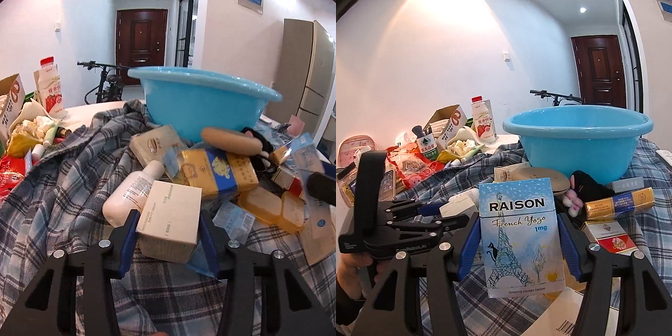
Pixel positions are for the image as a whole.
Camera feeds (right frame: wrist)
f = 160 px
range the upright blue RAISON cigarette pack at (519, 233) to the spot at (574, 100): 1.4 metres
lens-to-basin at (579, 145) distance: 0.2 metres
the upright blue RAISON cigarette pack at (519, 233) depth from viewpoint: 0.1 metres
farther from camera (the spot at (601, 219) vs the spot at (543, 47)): the spot at (543, 47)
